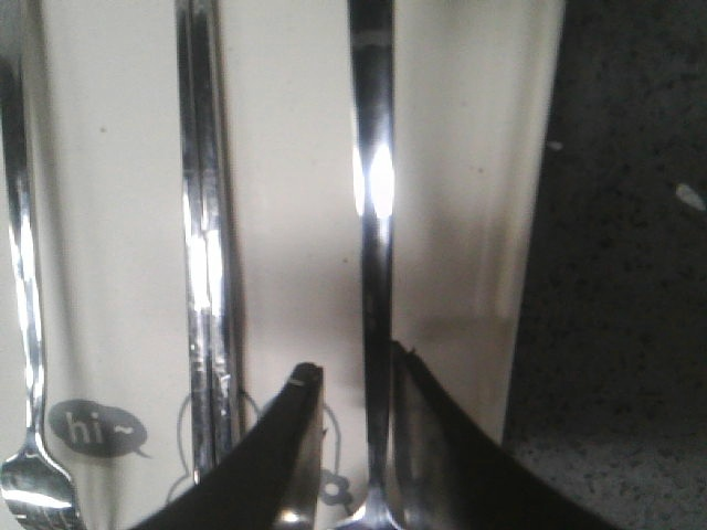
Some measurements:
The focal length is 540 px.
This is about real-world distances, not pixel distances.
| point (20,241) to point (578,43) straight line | 6 in |
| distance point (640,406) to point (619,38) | 3 in |
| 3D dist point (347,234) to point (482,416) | 2 in |
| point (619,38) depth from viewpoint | 5 in |
